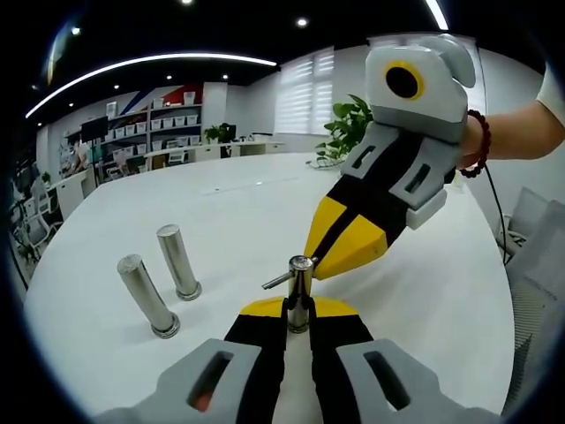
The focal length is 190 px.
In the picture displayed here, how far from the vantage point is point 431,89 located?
67 mm

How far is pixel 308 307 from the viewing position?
0.106 m

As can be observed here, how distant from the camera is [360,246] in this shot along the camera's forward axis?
0.094m

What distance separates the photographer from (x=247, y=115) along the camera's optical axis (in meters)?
4.840

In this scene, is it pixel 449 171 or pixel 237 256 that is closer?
pixel 449 171

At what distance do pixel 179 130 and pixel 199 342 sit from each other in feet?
17.236

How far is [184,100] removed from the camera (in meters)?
3.559

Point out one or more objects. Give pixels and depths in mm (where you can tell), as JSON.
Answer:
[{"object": "thin cotter pin", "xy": [275, 281]}, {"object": "upright metal pin", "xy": [300, 287], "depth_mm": 103}]

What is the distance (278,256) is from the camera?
0.665 feet

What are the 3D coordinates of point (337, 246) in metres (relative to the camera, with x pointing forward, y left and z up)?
(0.103, -0.024, -0.017)

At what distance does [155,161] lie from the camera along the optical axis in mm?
3523

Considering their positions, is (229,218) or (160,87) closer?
(229,218)

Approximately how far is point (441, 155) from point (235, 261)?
0.208 m

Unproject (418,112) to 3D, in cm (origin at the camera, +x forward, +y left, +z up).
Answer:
(8.7, -7.9, 6.6)

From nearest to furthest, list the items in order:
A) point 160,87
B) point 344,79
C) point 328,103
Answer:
point 344,79 → point 328,103 → point 160,87

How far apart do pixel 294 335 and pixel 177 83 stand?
583.4cm

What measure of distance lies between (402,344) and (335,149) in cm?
74.6

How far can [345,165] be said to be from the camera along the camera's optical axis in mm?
130
